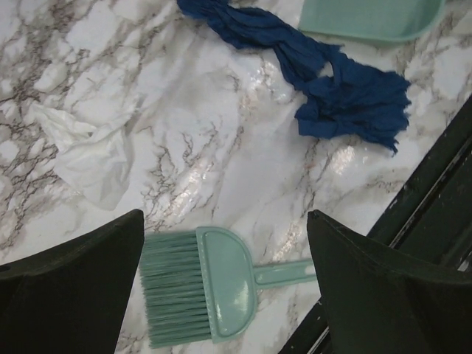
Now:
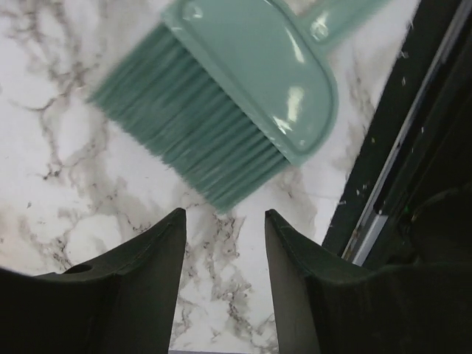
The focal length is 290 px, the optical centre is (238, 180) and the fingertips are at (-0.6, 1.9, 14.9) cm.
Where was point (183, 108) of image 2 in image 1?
[173, 272]
